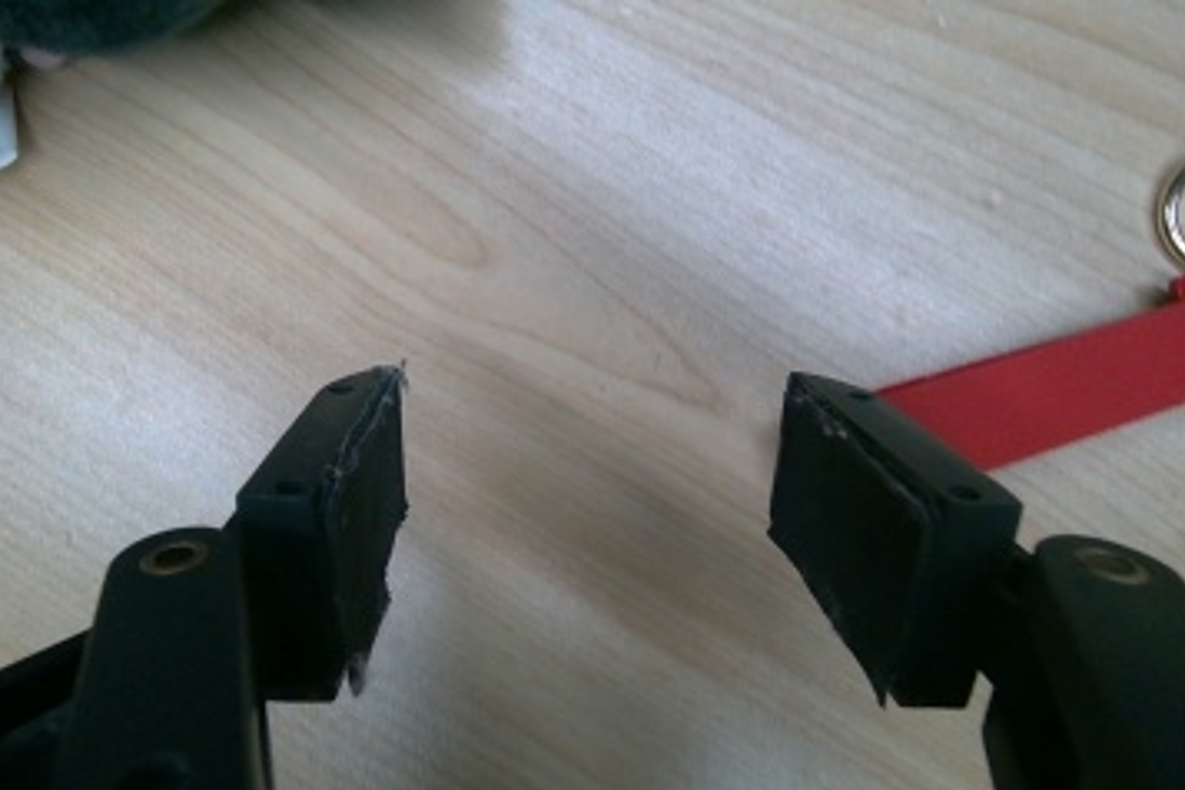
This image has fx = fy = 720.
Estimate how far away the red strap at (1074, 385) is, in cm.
12.0
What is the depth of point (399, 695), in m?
0.126
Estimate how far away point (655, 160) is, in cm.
13.0
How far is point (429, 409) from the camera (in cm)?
12.9
